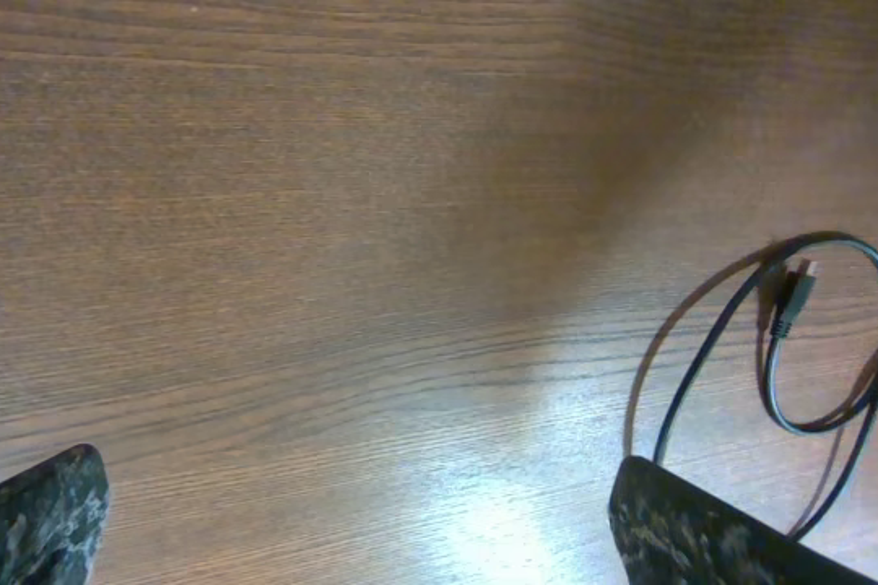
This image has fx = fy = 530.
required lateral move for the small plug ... right
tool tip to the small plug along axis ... 23.2cm
